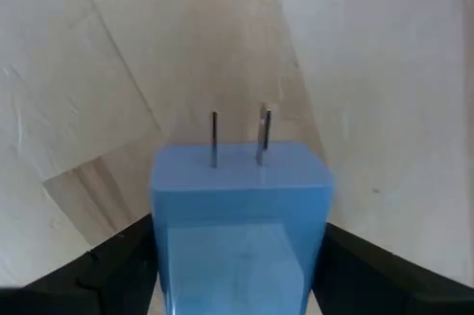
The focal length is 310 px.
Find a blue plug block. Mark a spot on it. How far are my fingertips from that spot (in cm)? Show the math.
Where the fingertips would meet: at (231, 228), depth ≈ 10.9 cm
Blue plug block: at (242, 211), depth ≈ 7.8 cm
Ahead = object depth − fingertip depth = 7.8 − 10.9 = -3.1 cm
Right of the fingertips ≈ 0.0 cm
Down from the fingertips ≈ -1.0 cm
Total distance = √(ahead² + right² + down²) = √((-3.1)² + 0.0² + (-1.0)²) = 3.3 cm
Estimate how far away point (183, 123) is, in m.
0.092
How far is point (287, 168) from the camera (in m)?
0.083
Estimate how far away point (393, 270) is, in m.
0.067
